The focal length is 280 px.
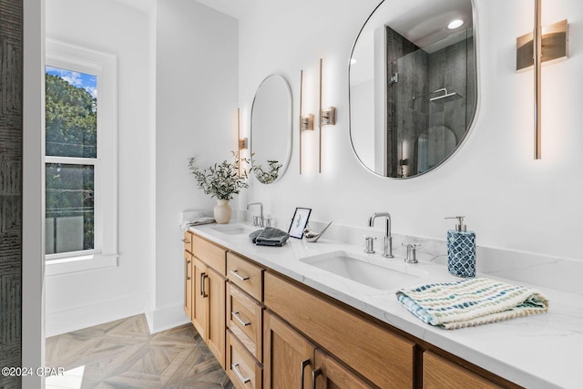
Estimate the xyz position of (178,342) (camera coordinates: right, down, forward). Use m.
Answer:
(-0.89, 1.18, 2.21)

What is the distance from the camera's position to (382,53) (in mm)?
1436

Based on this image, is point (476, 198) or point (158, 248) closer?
point (476, 198)

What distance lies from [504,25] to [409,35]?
0.40 metres

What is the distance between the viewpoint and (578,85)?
2.79 ft

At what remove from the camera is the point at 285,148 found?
212 centimetres

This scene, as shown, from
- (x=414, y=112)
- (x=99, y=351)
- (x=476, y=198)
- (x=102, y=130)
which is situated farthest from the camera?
(x=102, y=130)

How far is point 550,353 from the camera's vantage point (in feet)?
1.73

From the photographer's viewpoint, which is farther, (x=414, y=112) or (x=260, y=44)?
(x=260, y=44)

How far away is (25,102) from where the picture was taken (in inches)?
21.7

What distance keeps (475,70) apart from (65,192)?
310 centimetres

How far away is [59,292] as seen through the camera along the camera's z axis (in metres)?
2.42

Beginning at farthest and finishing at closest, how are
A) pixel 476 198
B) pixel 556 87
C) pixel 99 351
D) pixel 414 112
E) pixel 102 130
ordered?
pixel 102 130
pixel 99 351
pixel 414 112
pixel 476 198
pixel 556 87

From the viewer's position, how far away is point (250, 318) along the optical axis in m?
1.34

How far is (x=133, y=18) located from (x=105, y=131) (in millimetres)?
1148

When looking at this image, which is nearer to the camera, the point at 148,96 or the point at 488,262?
the point at 488,262

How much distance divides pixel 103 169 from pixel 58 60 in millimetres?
990

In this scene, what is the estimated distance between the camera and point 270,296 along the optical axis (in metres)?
1.19

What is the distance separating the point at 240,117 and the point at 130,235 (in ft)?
5.25

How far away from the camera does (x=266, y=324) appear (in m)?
1.21

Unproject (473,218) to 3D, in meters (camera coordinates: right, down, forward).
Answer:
(0.71, 0.09, 1.09)

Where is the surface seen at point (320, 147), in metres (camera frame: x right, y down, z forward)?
(0.18, -0.30, 1.80)

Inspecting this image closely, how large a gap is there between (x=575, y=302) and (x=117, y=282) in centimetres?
317
